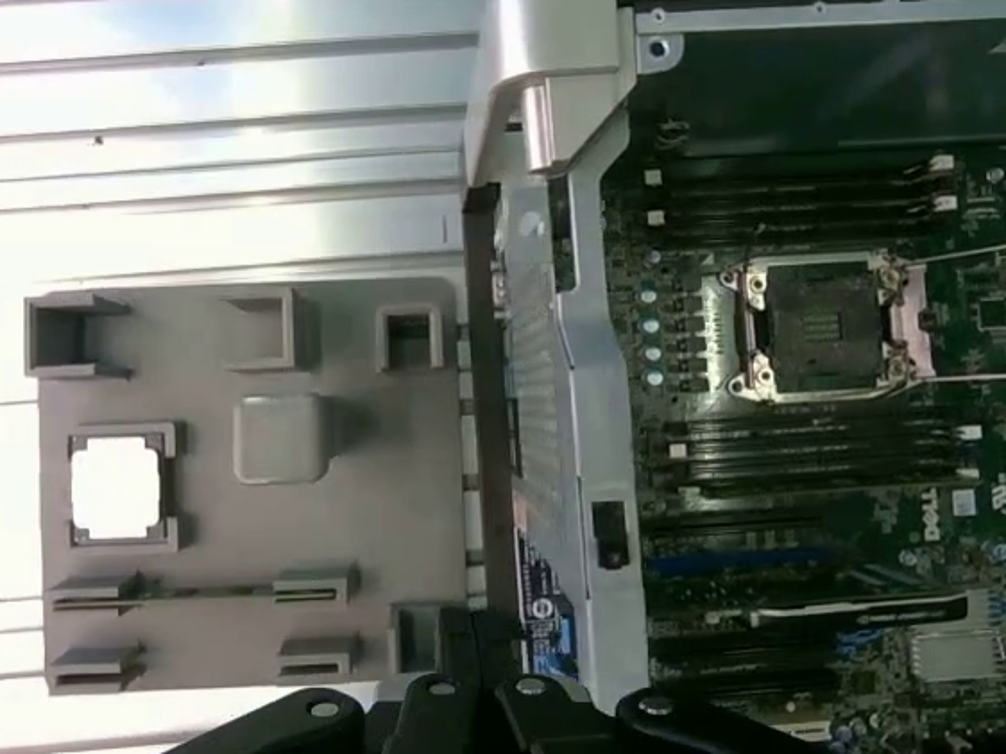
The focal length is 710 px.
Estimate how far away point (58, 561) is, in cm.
36.1
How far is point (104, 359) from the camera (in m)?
0.37
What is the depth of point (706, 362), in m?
0.36
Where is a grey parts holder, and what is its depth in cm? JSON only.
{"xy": [308, 446], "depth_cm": 22.9}
